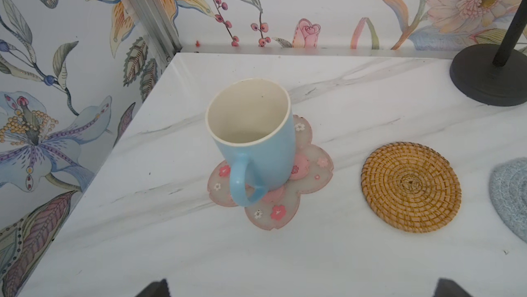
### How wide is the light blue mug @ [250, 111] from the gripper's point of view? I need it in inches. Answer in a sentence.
From the image, the width of the light blue mug @ [250, 111] is estimated at 2.8 inches.

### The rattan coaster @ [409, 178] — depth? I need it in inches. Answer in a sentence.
The distance from the camera to the rattan coaster @ [409, 178] is 12.5 inches.

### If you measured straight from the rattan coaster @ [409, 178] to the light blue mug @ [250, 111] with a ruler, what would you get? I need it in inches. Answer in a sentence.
The light blue mug @ [250, 111] lies at a distance from the rattan coaster @ [409, 178] of about 7.7 inches.

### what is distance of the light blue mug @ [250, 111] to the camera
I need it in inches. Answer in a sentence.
Along the camera's viewing axis, the light blue mug @ [250, 111] is 12.3 inches out.

